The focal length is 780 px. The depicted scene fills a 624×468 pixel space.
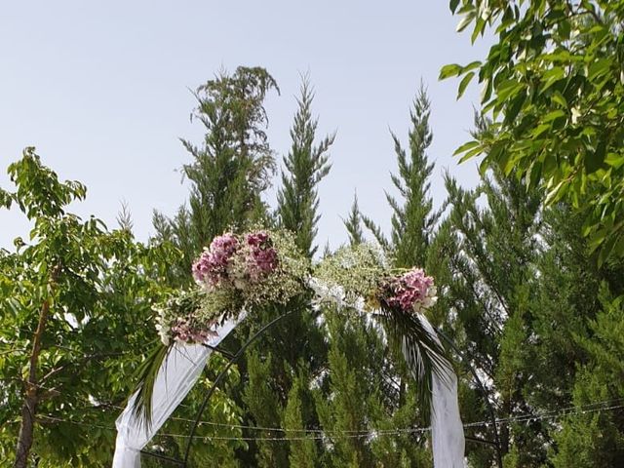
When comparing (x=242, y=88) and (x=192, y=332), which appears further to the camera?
(x=242, y=88)

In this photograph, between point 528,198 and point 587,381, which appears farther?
point 528,198

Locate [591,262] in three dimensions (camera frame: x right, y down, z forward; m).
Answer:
(2.83, 0.29, 7.93)

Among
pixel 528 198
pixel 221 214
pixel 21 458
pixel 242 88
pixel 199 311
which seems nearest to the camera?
pixel 199 311

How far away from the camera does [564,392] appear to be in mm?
7809

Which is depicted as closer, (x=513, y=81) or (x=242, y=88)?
(x=513, y=81)

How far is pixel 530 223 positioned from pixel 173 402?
5080mm

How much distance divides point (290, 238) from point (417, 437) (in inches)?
180

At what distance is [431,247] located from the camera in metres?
8.73

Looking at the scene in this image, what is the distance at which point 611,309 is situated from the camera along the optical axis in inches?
272

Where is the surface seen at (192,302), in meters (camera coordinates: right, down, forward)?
(-0.76, 0.44, 4.96)

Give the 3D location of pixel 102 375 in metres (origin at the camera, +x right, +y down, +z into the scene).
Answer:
(-1.64, 1.11, 6.13)

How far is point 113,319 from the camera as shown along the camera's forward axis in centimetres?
619

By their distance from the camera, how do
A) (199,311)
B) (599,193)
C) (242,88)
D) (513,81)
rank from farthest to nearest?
(242,88)
(199,311)
(599,193)
(513,81)

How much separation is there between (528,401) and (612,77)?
5319 mm

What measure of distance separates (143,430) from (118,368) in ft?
3.86

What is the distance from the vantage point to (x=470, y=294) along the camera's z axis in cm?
878

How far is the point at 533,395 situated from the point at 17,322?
4969 mm

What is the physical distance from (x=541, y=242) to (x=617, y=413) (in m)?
2.01

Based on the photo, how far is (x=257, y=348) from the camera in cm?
955

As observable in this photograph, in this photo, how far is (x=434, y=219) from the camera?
920cm

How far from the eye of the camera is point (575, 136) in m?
3.06

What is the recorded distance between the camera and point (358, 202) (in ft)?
31.8
